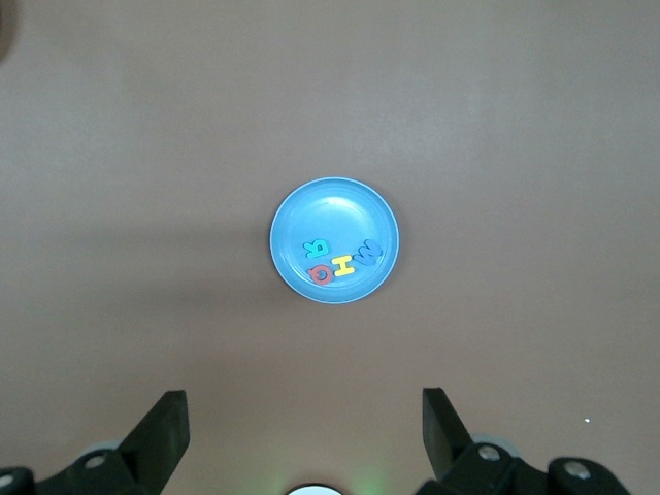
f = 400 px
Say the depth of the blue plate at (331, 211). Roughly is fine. Close to 62 centimetres.
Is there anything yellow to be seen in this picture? Yes, one of the small letters is yellow.
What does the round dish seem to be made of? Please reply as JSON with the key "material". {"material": "plastic"}
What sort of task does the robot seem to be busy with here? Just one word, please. Picking
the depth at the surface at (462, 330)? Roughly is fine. Looks like 66 centimetres.
